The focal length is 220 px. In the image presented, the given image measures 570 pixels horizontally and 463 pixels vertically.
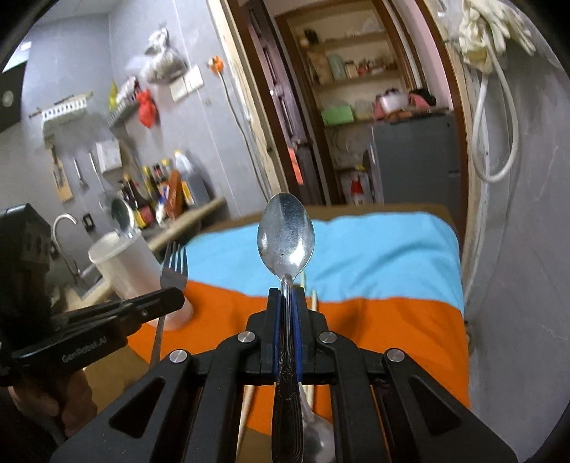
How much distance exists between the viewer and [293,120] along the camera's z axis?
123.8 centimetres

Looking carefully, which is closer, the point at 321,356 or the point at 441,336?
the point at 321,356

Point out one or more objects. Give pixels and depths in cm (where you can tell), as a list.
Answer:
- fork (173, 265)
- steel spoon (286, 242): 14.0 cm
- tap (55, 228)
- holder (120, 263): 19.8 cm

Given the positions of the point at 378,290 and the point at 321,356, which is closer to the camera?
the point at 321,356

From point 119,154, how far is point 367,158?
5.064ft

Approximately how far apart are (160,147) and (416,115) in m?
1.189

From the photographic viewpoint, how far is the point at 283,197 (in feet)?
0.509

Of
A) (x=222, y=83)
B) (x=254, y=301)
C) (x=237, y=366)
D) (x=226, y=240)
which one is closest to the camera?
(x=237, y=366)

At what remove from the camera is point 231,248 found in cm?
37.4

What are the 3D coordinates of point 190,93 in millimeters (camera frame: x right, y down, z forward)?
(-356, -560, 659)

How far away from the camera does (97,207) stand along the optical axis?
0.763 metres

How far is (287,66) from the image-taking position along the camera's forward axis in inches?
43.11

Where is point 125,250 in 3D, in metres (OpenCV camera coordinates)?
(-0.173, 0.013, 0.195)

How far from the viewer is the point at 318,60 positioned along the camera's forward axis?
1389mm

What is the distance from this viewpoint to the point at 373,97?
145.1 cm

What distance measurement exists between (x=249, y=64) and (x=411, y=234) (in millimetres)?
755

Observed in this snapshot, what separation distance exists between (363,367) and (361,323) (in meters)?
0.143

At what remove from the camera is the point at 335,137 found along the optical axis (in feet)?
5.649
